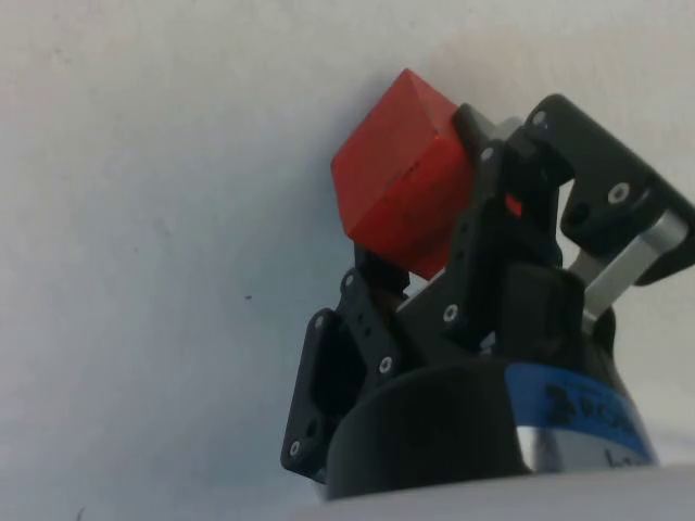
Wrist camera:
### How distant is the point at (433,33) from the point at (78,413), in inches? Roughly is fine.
My estimate is 11in.

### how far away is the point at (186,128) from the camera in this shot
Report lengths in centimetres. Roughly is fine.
It's roughly 27cm from the lens.

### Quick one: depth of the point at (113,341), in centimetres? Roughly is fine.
Depth: 34cm.

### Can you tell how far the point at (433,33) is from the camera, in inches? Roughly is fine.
Its depth is about 10in.

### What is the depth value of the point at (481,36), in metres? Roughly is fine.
Maybe 0.27m.

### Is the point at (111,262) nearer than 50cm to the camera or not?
Yes

